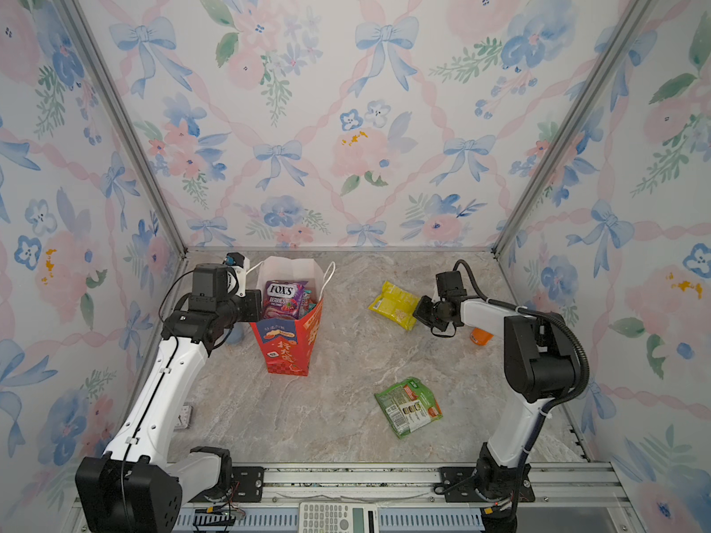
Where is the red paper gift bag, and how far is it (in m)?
(286, 345), 0.810 m
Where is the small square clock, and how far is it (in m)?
(183, 421), 0.818 m
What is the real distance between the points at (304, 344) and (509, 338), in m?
0.430
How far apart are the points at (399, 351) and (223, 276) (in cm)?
59.0
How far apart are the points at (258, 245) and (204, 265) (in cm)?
65.2
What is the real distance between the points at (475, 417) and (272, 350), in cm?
55.0
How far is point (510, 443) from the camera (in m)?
0.613
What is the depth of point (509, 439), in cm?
61.3
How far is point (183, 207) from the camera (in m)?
1.122
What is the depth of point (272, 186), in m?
1.069
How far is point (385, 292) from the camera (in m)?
1.074
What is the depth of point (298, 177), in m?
1.047
